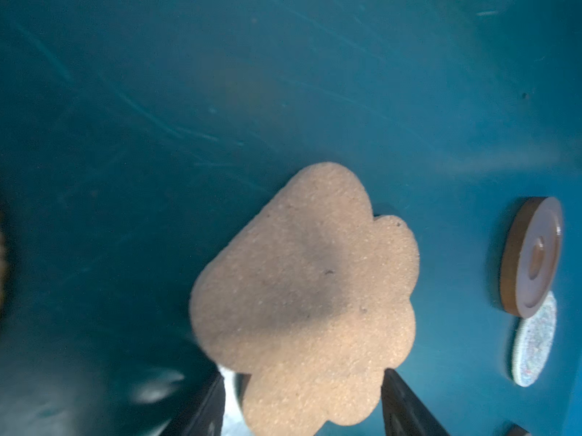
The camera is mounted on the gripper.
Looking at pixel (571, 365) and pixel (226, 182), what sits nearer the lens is pixel (226, 182).
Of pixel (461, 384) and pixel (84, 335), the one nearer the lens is pixel (84, 335).
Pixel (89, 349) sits seventy-two millimetres from the camera.
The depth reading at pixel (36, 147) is sixty-six millimetres.
